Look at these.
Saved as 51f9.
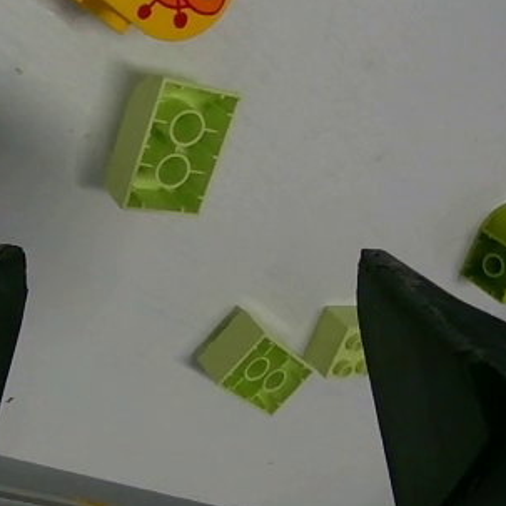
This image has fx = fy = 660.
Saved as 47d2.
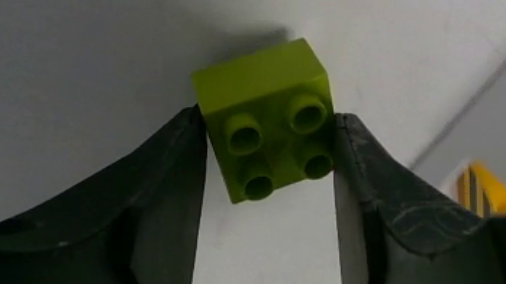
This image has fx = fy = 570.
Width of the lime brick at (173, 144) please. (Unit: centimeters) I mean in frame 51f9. 3.5 cm
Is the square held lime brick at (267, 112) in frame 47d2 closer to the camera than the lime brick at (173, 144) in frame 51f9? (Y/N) Y
